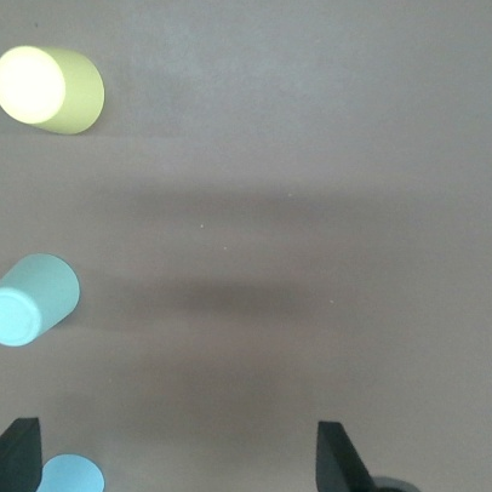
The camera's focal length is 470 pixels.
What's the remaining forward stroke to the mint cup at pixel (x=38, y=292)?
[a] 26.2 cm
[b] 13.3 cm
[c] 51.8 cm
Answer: [a] 26.2 cm
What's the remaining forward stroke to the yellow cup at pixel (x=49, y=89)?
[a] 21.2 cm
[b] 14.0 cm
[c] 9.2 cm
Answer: [a] 21.2 cm
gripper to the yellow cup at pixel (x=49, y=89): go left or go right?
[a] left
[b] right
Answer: [a] left
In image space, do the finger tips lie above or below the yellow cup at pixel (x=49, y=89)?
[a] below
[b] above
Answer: [a] below
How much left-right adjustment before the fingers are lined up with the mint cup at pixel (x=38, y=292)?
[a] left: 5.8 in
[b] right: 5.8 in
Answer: [a] left: 5.8 in
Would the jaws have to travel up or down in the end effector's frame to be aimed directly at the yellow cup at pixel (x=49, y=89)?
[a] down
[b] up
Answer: [b] up
